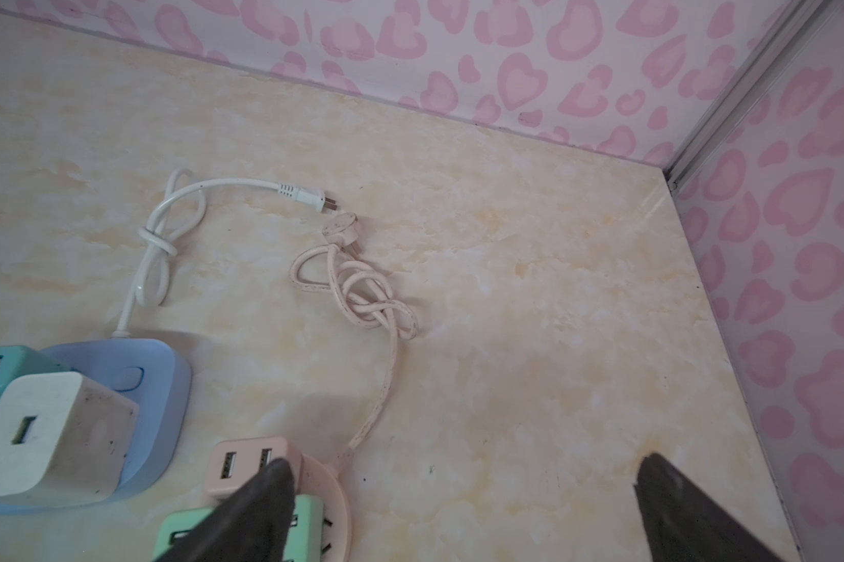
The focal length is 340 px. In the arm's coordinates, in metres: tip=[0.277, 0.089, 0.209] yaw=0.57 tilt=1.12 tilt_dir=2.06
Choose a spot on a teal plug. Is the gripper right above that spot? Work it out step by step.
Teal plug: at (301, 553)
Where the gripper would land: (419, 527)
Offset right in the picture ≈ -0.063 m
Offset up in the picture ≈ -0.015 m
Picture right, in the arm's axes = (cos(yaw), sin(yaw)) = (cos(0.57), sin(0.57)) = (0.842, 0.540)
Picture up, in the arm's axes = (-sin(yaw), cos(yaw)) = (-0.540, 0.842)
Move = offset right × picture right + offset up × picture up = -0.063 × (0.842, 0.540) + (-0.015) × (-0.540, 0.842) = (-0.045, -0.047) m
Goal = tip + move = (0.277, 0.089) + (-0.045, -0.047) = (0.232, 0.042) m
Length of the move = √((-0.045)² + (-0.047)²) = 0.065 m
Lined up (within 0.02 m)? 0.065 ≥ 0.02, so no
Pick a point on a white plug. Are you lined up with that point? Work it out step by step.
White plug: at (56, 438)
Where the gripper would land: (419, 527)
Offset right in the picture ≈ -0.192 m
Offset up in the picture ≈ 0.026 m
Picture right, in the arm's axes = (cos(yaw), sin(yaw)) = (cos(0.57), sin(0.57)) = (0.842, 0.540)
Picture up, in the arm's axes = (-sin(yaw), cos(yaw)) = (-0.540, 0.842)
Move = offset right × picture right + offset up × picture up = -0.192 × (0.842, 0.540) + 0.026 × (-0.540, 0.842) = (-0.176, -0.082) m
Goal = tip + move = (0.277, 0.089) + (-0.176, -0.082) = (0.101, 0.007) m
Length of the move = √((-0.176)² + (-0.082)²) = 0.194 m
Lined up (within 0.02 m)? 0.194 ≥ 0.02, so no
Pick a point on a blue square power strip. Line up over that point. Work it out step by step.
Blue square power strip: at (141, 368)
Where the gripper would land: (419, 527)
Offset right in the picture ≈ -0.208 m
Offset up in the picture ≈ 0.083 m
Picture right, in the arm's axes = (cos(yaw), sin(yaw)) = (cos(0.57), sin(0.57)) = (0.842, 0.540)
Picture up, in the arm's axes = (-sin(yaw), cos(yaw)) = (-0.540, 0.842)
Move = offset right × picture right + offset up × picture up = -0.208 × (0.842, 0.540) + 0.083 × (-0.540, 0.842) = (-0.220, -0.042) m
Goal = tip + move = (0.277, 0.089) + (-0.220, -0.042) = (0.057, 0.047) m
Length of the move = √((-0.220)² + (-0.042)²) = 0.224 m
Lined up before moving (within 0.02 m)? 0.224 ≥ 0.02, so no
